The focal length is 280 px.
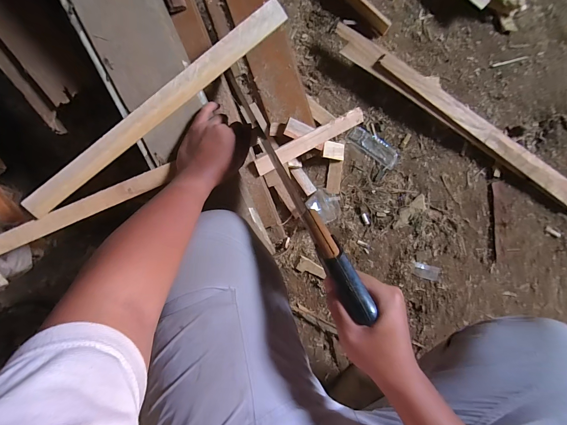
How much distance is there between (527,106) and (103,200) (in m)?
0.887

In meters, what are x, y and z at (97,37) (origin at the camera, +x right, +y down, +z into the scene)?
(-0.277, -0.261, 0.415)

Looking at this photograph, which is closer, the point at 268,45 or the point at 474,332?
the point at 474,332

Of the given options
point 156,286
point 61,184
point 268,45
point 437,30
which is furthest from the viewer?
point 437,30

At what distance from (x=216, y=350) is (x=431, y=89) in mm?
654

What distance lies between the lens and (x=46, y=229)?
0.446m

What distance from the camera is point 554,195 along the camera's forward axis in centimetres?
63.3

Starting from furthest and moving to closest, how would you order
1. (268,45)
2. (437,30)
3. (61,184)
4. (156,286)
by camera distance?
(437,30)
(268,45)
(61,184)
(156,286)

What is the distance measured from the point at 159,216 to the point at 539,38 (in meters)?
0.860

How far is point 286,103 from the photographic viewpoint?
587 mm

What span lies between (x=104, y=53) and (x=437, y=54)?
2.201ft

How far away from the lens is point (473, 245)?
0.667m

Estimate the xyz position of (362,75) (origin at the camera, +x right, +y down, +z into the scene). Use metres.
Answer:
(0.184, -0.320, 0.647)

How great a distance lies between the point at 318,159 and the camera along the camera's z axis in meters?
0.645

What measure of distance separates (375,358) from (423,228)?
0.455 m

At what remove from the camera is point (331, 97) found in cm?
65.1

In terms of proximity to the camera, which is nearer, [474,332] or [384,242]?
[474,332]

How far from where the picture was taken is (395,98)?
64.8 cm

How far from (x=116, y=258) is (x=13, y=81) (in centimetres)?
43.8

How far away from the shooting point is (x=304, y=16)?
0.640 m

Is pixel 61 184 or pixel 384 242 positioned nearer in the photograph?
pixel 61 184

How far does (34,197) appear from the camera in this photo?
1.402 feet

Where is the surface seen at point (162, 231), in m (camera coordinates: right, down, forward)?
(-0.140, 0.022, 0.320)
